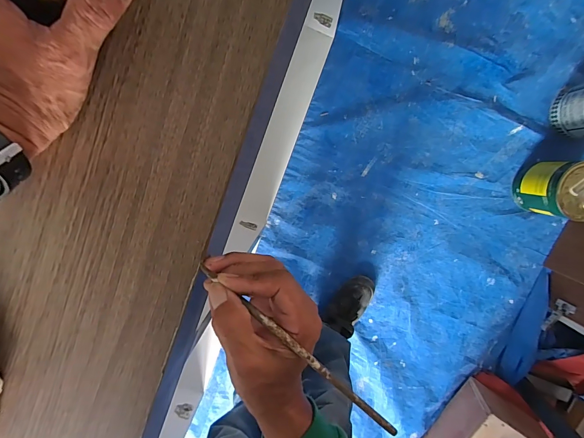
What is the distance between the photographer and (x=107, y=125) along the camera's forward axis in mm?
258

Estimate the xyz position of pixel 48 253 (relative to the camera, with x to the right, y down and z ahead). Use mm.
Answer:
(-186, 27, 276)

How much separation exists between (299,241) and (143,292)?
2.597 ft

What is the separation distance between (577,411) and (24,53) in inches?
60.03

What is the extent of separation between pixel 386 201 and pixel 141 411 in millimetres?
873

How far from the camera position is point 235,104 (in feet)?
0.823

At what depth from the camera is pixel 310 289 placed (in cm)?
108.5

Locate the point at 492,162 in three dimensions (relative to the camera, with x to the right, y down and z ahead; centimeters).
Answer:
(63.7, -17.9, 97.6)

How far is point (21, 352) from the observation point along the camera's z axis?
293mm

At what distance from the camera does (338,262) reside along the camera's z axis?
1057mm

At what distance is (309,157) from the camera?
100.8 cm

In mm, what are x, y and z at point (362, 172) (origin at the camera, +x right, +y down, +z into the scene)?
(225, -146, 1012)

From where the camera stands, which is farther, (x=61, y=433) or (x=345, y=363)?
(x=345, y=363)

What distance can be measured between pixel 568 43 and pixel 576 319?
33.38 inches

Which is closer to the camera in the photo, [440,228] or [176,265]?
[176,265]

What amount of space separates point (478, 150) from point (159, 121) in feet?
3.287

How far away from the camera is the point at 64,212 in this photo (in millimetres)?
271

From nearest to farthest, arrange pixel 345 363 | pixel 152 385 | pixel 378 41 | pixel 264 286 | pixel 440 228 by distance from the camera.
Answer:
pixel 264 286 < pixel 152 385 < pixel 345 363 < pixel 378 41 < pixel 440 228

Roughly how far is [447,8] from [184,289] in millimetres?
1072

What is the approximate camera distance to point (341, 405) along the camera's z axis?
701mm

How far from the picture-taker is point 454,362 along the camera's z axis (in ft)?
3.582

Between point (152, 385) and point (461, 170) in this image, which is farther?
point (461, 170)

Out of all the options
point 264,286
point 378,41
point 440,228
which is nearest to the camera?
point 264,286
